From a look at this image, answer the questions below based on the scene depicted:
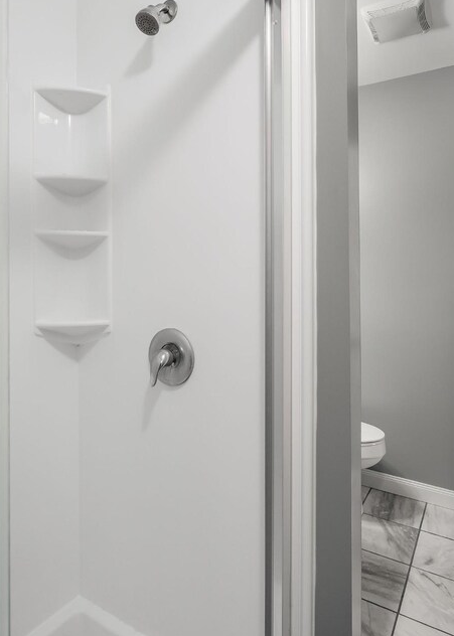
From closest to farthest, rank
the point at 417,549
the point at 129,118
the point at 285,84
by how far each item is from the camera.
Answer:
the point at 285,84, the point at 129,118, the point at 417,549

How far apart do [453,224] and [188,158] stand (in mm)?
1715

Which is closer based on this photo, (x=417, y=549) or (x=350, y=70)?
(x=350, y=70)

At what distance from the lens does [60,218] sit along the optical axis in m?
1.42

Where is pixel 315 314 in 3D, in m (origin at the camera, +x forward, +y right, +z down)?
(0.96, 0.20, -0.01)

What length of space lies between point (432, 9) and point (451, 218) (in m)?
0.97

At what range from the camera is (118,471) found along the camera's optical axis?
1.40m

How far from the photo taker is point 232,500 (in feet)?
3.68

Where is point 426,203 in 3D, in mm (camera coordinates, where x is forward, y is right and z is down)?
(2355, 1111, -635)

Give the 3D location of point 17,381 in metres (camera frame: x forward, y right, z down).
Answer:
(1.33, -0.64, 0.20)

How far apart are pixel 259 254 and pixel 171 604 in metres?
1.06

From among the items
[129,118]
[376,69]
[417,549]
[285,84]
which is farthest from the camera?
[376,69]

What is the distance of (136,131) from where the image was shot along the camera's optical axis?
4.29 ft

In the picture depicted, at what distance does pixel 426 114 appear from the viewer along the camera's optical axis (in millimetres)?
2340

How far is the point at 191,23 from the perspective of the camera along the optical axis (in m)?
1.17

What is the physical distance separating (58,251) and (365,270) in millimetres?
1792

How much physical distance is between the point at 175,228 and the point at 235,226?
0.69 ft

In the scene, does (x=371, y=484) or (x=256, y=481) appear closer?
(x=256, y=481)

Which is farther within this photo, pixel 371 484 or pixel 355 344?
pixel 371 484

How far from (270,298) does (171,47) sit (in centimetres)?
80

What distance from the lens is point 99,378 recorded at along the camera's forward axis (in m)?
1.45

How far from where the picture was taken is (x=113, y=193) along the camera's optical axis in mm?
1383

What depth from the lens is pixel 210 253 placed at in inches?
45.1
